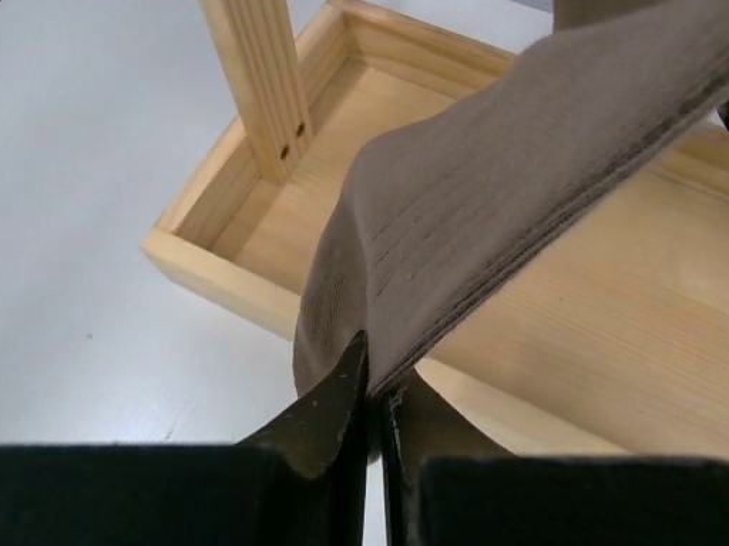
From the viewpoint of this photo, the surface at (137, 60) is 460 mm away.
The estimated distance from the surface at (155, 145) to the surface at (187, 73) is 73 mm.
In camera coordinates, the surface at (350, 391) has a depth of 104 mm.
